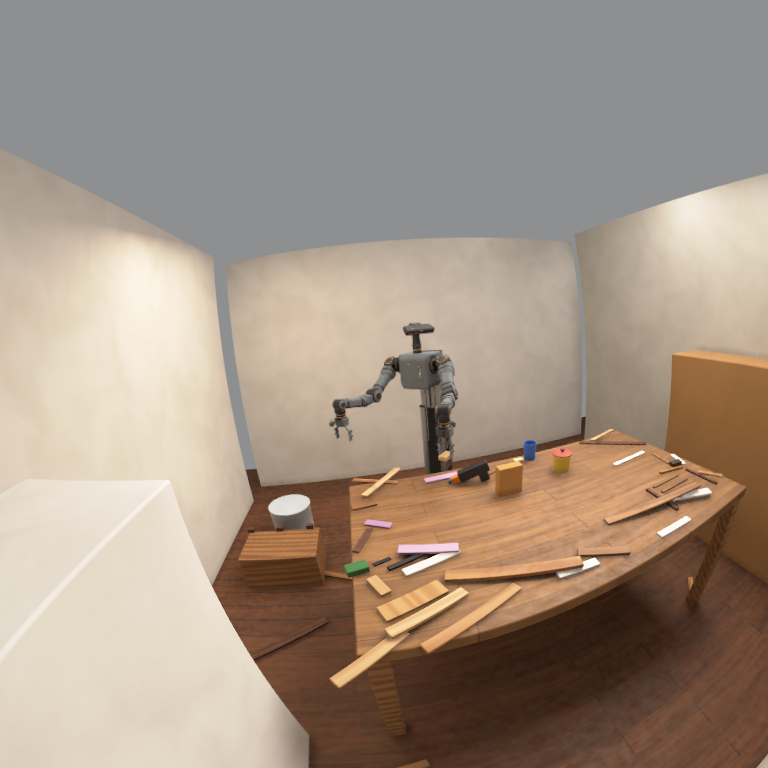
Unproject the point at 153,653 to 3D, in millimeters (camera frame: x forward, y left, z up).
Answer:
(335, 398, -466)

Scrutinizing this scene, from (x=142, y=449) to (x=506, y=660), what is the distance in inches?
84.38

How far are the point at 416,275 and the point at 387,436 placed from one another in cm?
170.9

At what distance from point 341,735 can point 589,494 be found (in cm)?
152.5

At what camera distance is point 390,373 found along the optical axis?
2327mm

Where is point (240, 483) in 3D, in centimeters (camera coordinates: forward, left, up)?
(282.3, 135.1, -93.7)

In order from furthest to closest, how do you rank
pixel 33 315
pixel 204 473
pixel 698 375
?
pixel 204 473 > pixel 698 375 > pixel 33 315

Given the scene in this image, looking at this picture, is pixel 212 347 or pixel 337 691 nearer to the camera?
pixel 337 691

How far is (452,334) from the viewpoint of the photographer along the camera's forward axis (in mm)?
3389

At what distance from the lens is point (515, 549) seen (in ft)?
3.32

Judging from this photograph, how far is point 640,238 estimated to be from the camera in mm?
2100

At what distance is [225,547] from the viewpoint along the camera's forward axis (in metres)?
2.19

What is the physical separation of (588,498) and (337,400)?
147.9cm

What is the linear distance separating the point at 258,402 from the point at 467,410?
2.24 metres

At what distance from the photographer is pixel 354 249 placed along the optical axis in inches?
123.89

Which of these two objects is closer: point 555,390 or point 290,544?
point 290,544

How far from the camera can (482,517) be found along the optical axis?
1.25m

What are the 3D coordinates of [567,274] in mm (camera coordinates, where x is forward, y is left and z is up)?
(3428, -2216, 1322)

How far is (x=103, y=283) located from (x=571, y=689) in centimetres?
289.2

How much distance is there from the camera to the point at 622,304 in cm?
253.7

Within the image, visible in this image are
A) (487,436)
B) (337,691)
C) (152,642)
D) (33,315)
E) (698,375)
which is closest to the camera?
(152,642)

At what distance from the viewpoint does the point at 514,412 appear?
142.07 inches
